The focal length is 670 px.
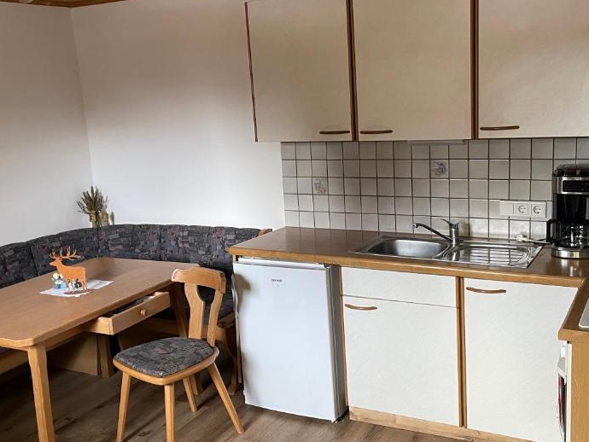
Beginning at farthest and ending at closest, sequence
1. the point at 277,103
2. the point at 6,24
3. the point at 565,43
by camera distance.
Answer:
the point at 6,24 → the point at 277,103 → the point at 565,43

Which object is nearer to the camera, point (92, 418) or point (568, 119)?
point (568, 119)

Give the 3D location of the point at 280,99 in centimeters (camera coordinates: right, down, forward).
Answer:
(-7, -58, 321)

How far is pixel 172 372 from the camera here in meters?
2.81

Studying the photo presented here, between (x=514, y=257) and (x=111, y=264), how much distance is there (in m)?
2.10

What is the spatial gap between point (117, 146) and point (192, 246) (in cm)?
86

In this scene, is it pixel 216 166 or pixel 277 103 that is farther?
pixel 216 166

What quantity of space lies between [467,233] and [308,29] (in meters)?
1.21

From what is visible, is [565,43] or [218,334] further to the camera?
[218,334]

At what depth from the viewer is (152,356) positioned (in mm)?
2943

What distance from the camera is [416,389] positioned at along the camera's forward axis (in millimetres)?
2901

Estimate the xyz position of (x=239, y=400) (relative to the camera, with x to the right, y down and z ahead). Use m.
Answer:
(-0.28, 0.93, 3.45)

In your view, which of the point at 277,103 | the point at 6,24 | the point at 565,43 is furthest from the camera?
the point at 6,24

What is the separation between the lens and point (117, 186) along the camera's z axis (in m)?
4.40

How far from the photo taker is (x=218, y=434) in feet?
10.2

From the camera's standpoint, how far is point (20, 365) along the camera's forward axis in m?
3.71

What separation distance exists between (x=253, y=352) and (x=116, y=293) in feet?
2.32

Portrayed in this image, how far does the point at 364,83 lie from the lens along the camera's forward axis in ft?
9.75

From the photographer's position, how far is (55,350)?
4030mm

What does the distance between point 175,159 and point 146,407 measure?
1490 millimetres

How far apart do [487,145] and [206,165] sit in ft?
5.57

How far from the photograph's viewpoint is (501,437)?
280 centimetres

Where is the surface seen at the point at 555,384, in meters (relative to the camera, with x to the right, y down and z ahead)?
(1.02, 0.64, 2.58)
